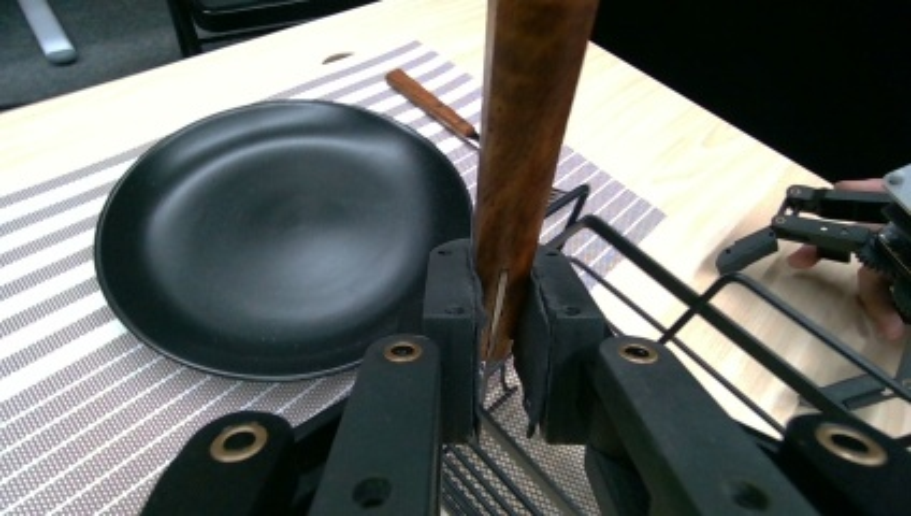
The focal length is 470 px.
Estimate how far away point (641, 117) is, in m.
0.423
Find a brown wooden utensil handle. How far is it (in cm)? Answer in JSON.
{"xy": [540, 29], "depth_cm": 5.6}
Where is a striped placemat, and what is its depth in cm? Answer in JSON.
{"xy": [106, 405], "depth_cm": 22.3}
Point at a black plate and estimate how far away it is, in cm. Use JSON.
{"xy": [276, 220], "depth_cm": 29.3}
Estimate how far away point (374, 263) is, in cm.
28.4
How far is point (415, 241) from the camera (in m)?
0.293
